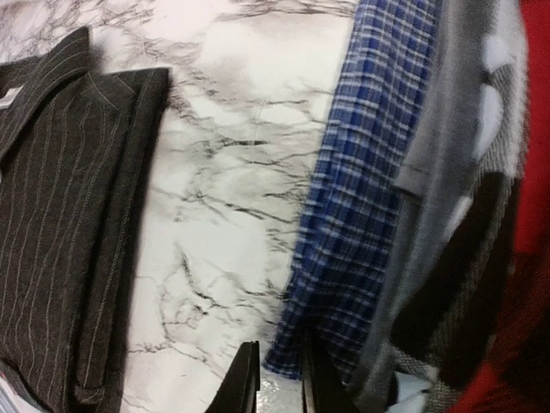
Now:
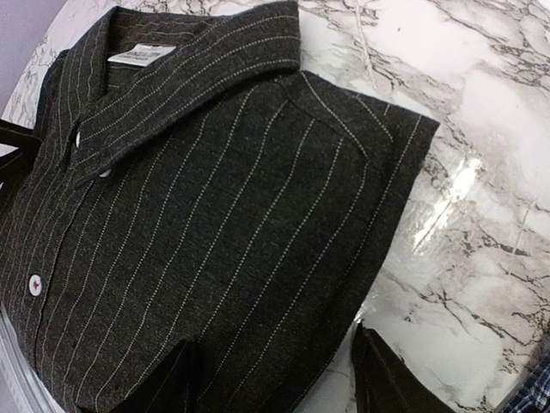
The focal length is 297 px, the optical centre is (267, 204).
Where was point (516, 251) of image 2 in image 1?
[255, 142]
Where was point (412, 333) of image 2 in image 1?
[185, 230]
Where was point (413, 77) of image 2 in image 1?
[169, 47]
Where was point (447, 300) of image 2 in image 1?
[203, 197]
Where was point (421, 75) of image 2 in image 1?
[175, 43]
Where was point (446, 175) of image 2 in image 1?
[189, 106]
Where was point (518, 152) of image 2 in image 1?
[248, 68]
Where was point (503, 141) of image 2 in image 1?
[234, 65]
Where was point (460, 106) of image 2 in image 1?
[200, 53]
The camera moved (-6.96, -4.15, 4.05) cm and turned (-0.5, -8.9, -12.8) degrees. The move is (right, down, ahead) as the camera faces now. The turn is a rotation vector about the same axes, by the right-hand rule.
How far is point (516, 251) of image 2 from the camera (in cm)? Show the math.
In image 1: (255, 142)
Lens distortion: too large to triangulate
Depth by eye ≈ 7.9 cm
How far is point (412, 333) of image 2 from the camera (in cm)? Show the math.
In image 1: (185, 230)
Lens distortion: too large to triangulate
Depth by eye ≈ 9.0 cm
